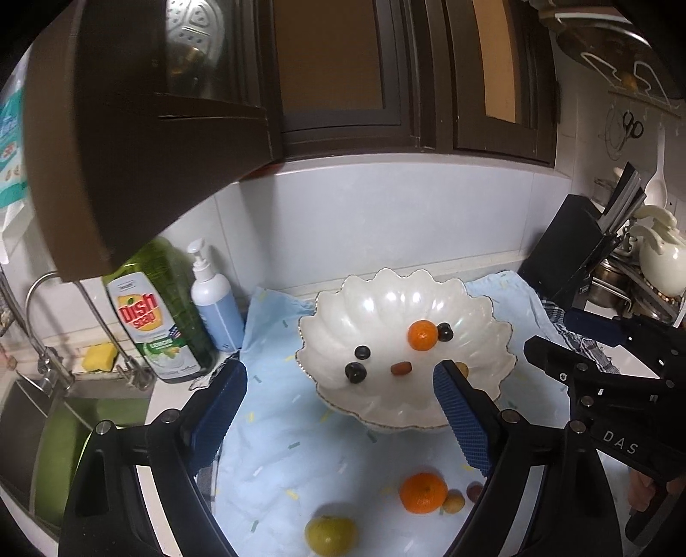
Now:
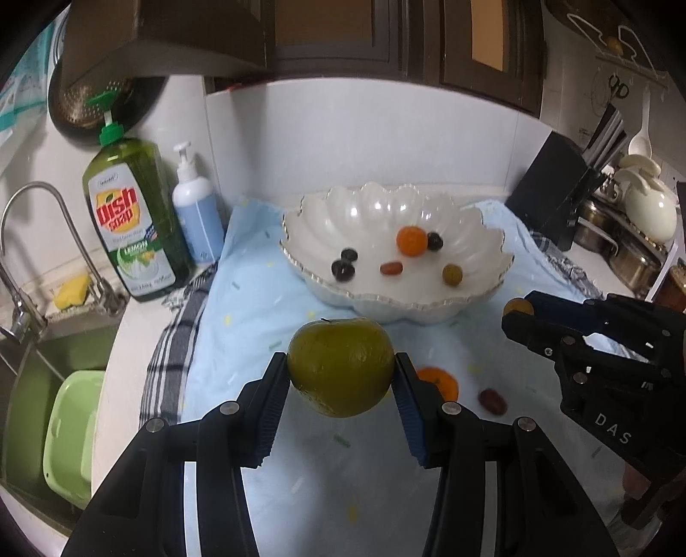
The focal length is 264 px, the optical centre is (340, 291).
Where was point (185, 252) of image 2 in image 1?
[208, 342]
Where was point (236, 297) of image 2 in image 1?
[258, 393]
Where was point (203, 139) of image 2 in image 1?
[217, 233]
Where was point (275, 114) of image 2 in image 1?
[286, 206]
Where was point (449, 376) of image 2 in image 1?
[440, 481]
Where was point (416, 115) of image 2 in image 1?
[430, 195]
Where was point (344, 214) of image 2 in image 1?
[358, 308]
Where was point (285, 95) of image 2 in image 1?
[295, 186]
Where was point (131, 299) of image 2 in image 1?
[159, 379]
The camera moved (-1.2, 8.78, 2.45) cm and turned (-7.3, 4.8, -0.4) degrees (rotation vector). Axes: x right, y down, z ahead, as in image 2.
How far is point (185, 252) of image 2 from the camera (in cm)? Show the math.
Same point in image 1: (208, 342)
Lens distortion: too large to triangulate
Depth ≈ 32.8 cm
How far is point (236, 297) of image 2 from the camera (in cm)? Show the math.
Same point in image 1: (258, 393)
Lens distortion: too large to triangulate
Depth ≈ 30.8 cm
